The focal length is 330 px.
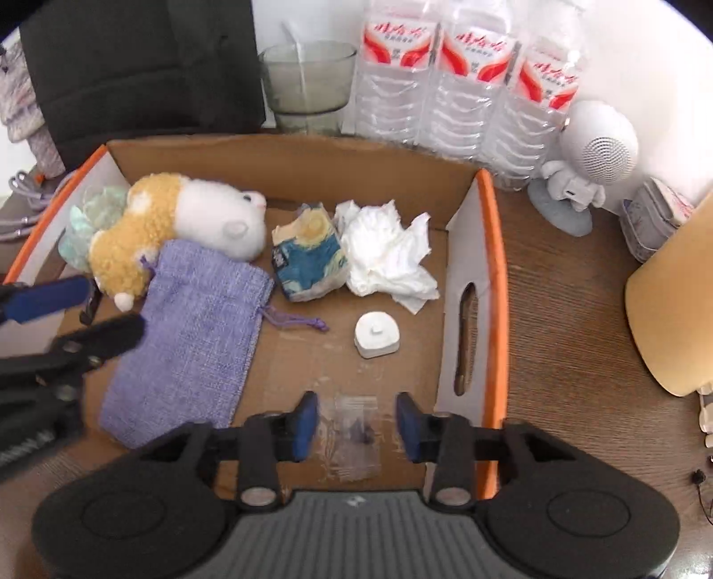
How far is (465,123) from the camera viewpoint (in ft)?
0.78

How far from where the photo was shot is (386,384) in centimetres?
19.9

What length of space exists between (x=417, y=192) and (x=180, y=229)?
16.9 cm

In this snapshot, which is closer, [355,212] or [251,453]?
[251,453]

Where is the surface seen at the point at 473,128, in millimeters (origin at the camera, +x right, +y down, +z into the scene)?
(102, -168, 242)

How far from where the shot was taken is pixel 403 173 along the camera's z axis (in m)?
0.21

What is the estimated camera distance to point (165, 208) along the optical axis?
0.19 metres

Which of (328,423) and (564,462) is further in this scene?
(328,423)

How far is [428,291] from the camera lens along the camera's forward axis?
0.21 m

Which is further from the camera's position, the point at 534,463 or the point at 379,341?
the point at 379,341

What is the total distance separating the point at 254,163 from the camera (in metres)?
0.22

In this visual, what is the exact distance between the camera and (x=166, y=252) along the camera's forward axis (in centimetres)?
19.6

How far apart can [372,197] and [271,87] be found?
0.14m

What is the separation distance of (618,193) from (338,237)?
0.35 m

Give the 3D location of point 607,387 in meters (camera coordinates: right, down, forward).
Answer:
(0.199, 0.053, 0.205)

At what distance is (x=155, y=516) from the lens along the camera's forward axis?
0.04 metres

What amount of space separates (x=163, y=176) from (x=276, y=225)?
99mm
